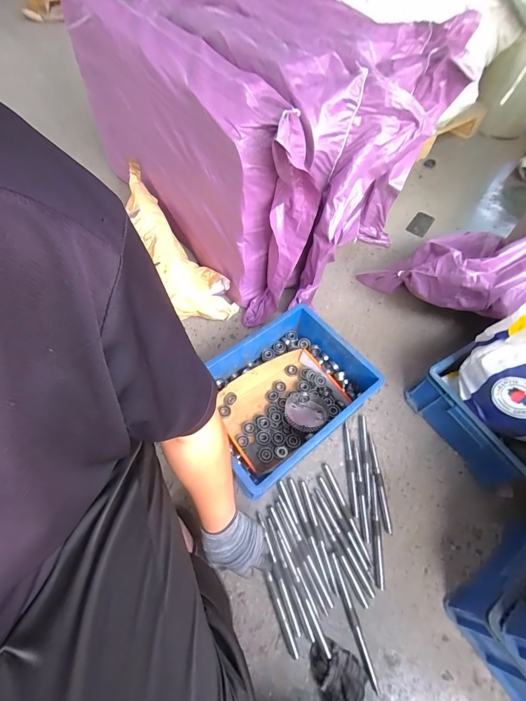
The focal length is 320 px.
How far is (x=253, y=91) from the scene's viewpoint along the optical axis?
2.147ft

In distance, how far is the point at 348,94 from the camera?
64.2 centimetres

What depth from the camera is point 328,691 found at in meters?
0.542

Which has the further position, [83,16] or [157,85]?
[83,16]

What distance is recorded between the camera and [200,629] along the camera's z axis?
0.275 meters

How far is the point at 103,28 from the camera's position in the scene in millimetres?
804

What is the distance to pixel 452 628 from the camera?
0.616 metres

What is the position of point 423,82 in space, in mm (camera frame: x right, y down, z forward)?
(397, -661, 778)

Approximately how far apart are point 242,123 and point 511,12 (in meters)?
1.345

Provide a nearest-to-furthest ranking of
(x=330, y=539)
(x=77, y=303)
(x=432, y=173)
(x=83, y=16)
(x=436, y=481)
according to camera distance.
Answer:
(x=77, y=303) < (x=330, y=539) < (x=436, y=481) < (x=83, y=16) < (x=432, y=173)

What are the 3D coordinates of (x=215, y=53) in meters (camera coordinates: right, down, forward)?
(-0.112, -0.708, 0.753)

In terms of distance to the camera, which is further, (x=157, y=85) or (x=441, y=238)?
(x=441, y=238)

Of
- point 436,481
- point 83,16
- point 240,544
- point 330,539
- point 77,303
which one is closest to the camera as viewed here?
point 77,303

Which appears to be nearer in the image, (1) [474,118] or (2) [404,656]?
(2) [404,656]

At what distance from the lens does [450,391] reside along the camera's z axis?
733 millimetres

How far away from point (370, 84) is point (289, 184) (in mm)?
249

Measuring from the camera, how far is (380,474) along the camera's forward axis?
2.476 ft

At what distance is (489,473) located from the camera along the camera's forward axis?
0.767 m

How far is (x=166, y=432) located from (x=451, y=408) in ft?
2.217

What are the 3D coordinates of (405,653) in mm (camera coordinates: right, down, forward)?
(268, 571, 595)

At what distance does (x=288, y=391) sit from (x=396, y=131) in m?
0.637

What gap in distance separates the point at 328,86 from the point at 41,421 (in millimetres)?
808

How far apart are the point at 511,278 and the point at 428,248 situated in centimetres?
23.5
